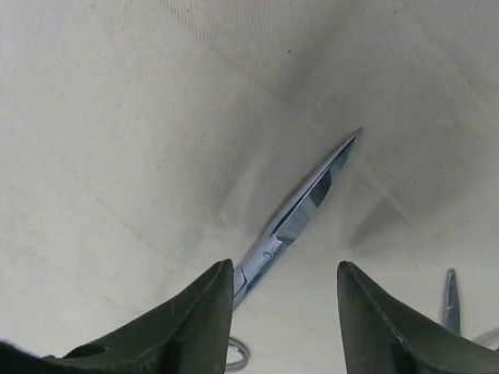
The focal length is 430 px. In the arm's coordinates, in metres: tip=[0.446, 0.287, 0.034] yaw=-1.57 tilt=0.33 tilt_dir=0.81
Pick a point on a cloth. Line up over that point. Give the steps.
Cloth: at (134, 106)
Where the gripper would land: (295, 247)
Error right in the picture ≈ -0.051 m
Error up in the picture ≈ 0.052 m
Picture right, in the arm's axes = (cos(yaw), sin(yaw)) = (cos(-1.57), sin(-1.57)) = (0.001, -1.000)
Picture up, in the arm's axes = (-sin(yaw), cos(yaw)) = (1.000, 0.001)
Move = error right * picture right + error up * picture up = -0.051 * (0.001, -1.000) + 0.052 * (1.000, 0.001) = (0.052, 0.051) m
Goal = tip + move = (0.446, 0.287) + (0.052, 0.051) = (0.498, 0.338) m
Distance to move = sqrt(0.052^2 + 0.051^2) = 0.073 m
Lined up already (within 0.02 m)? 0.073 >= 0.02, so no
